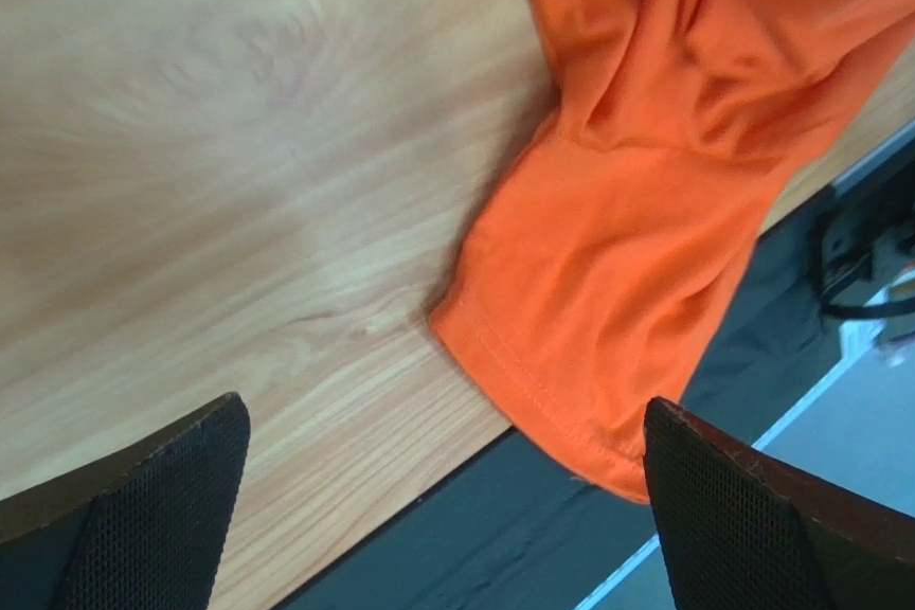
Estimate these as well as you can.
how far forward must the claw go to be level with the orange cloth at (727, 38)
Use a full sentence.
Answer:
Measured along the approach axis, the fingertips are short of the orange cloth by 16.9 centimetres.
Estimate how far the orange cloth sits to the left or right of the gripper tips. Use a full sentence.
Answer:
The lateral move that lines the hand up with the orange cloth is 10.6 centimetres to the right.
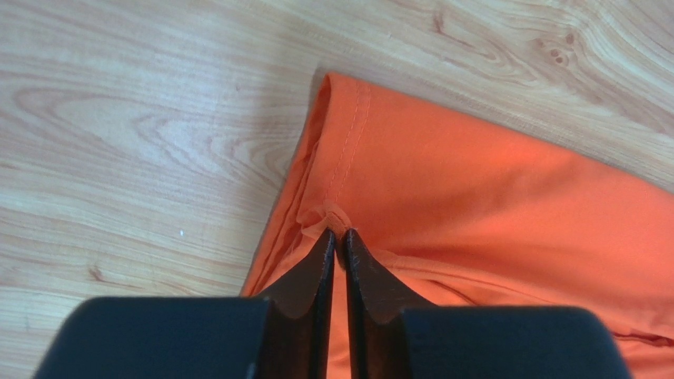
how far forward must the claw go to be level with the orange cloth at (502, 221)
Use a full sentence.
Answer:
Measured along the approach axis, the fingertips are short of the orange cloth by 3.7 centimetres.
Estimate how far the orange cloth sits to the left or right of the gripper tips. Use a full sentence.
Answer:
The lateral move that lines the hand up with the orange cloth is 9.6 centimetres to the right.
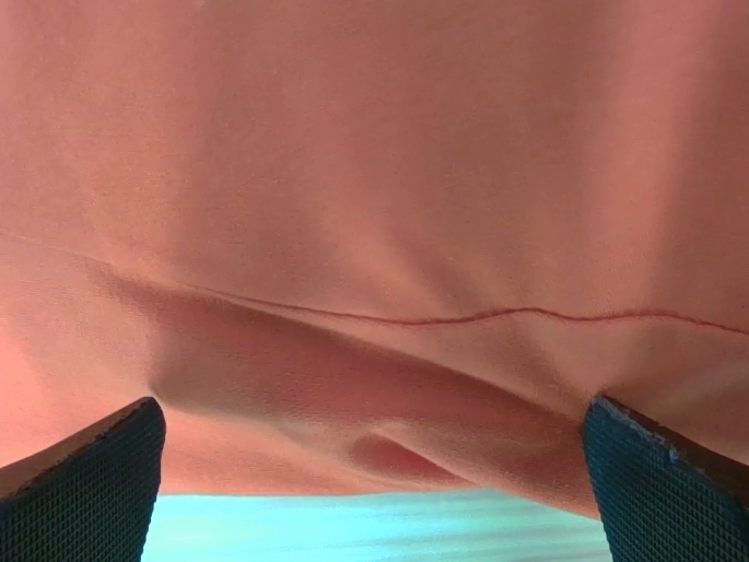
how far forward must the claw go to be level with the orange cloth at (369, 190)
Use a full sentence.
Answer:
Measured along the approach axis, the fingertips are short of the orange cloth by 1.9 centimetres.
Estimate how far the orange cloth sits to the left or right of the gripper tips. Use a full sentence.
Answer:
The lateral move that lines the hand up with the orange cloth is 0.2 centimetres to the left.
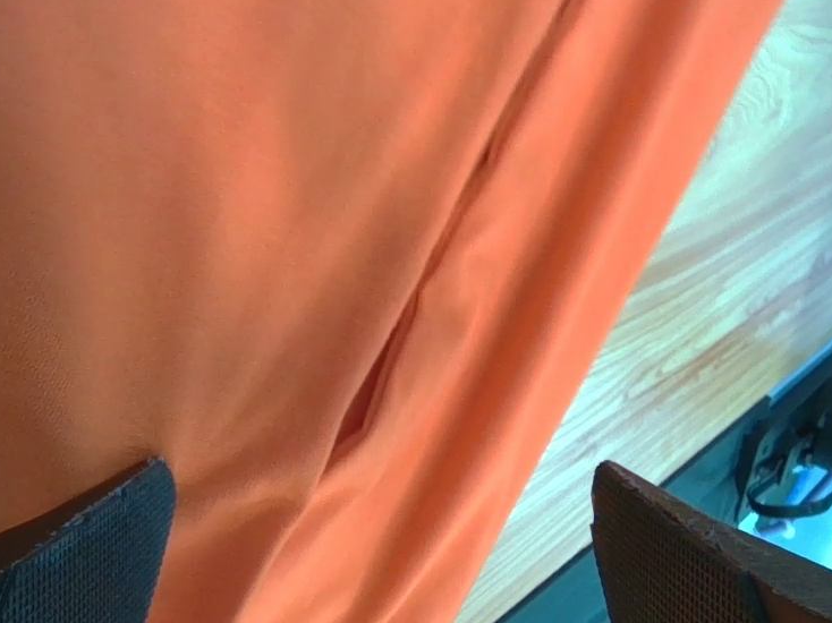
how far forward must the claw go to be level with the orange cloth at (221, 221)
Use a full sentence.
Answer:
Measured along the approach axis, the fingertips are short of the orange cloth by 3.2 centimetres.
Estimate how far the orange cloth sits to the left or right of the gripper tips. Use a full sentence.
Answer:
The lateral move that lines the hand up with the orange cloth is 3.0 centimetres to the left.
